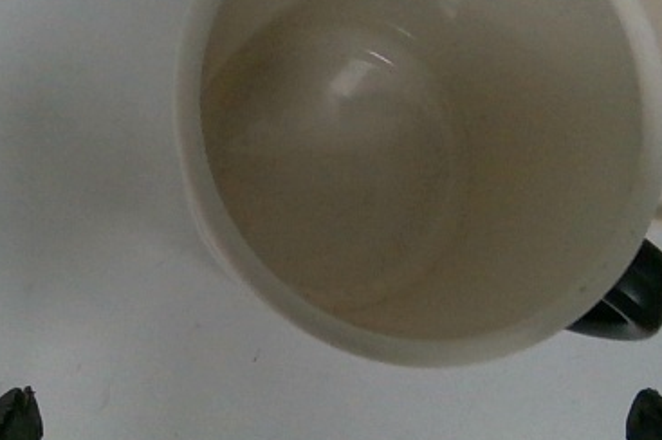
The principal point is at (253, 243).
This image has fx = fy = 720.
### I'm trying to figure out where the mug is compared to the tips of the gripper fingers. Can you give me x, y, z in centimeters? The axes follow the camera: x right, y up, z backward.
(4.2, 6.0, -11.4)

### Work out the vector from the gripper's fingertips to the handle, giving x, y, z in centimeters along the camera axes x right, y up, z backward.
(7.4, 0.7, -5.5)

